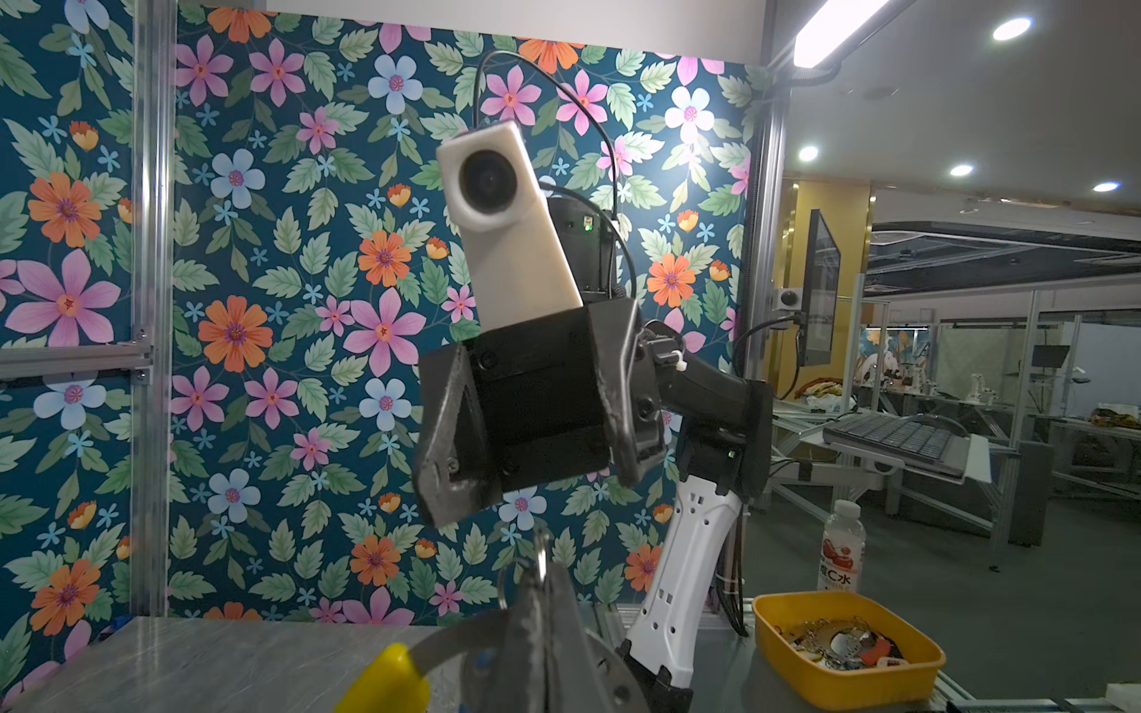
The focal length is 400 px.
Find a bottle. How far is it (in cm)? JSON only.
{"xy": [841, 548], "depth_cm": 76.8}
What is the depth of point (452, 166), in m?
0.16
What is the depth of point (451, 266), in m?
0.69
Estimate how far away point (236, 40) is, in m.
0.66
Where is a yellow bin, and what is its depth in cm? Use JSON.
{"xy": [873, 687], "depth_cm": 55.5}
